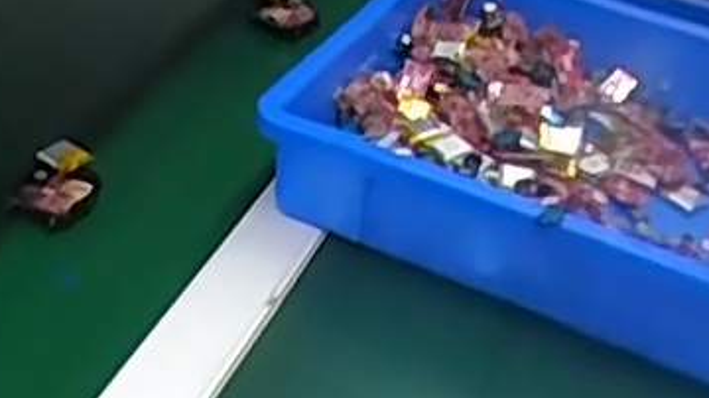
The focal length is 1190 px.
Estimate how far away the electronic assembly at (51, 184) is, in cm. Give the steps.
Opposite edges: (85, 146), (40, 219)
Real size ≈ 4.3 cm
Size in the image = sqrt((85 - 40)^2 + (219 - 146)^2) = 86 px
Depth = focal length * real size / size in the image = 1190 * 4.3 / 86 = 59.5 cm
